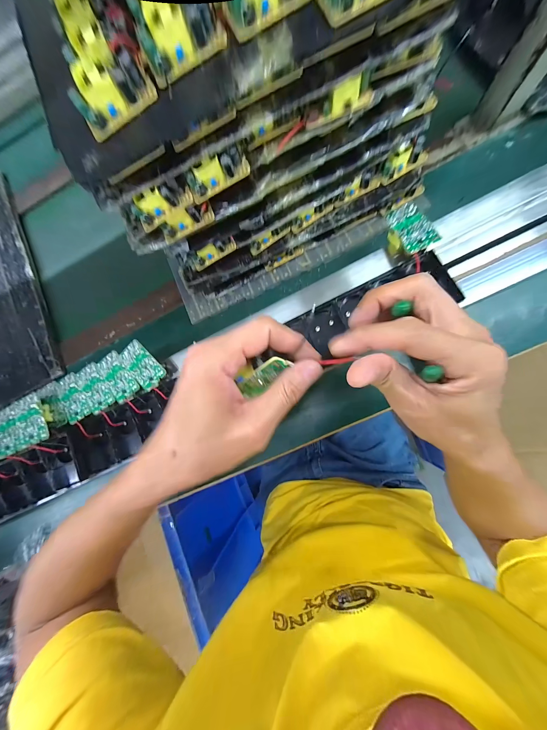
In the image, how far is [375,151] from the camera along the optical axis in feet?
0.92

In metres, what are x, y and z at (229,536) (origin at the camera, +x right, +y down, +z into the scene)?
(-0.105, 0.405, 0.576)

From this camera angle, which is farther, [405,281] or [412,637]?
[412,637]

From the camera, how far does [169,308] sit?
432 mm

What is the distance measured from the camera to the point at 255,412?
15.9cm

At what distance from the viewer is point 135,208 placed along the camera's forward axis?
0.813ft

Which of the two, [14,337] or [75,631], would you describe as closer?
[75,631]

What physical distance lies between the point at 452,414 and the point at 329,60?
0.989 feet

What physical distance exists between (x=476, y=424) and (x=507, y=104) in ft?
1.47

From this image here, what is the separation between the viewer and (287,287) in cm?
39.1

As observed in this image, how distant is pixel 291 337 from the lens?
16.8 cm

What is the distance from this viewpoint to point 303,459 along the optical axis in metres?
0.49

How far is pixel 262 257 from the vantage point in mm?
357

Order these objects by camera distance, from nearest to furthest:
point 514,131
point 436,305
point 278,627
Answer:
point 436,305 < point 278,627 < point 514,131

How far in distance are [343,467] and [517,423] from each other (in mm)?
318

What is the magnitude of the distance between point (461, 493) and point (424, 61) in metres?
0.42

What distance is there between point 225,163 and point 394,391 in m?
0.26

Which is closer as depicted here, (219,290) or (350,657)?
(350,657)

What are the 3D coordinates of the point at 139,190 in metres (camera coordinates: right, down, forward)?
(-0.131, -0.170, 0.239)

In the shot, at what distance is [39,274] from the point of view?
474 mm

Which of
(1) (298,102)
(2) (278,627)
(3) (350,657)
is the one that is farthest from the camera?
(2) (278,627)

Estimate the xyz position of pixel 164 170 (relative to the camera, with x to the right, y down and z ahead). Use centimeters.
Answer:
(-10.2, -18.3, 22.9)

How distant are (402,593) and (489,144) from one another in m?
0.60
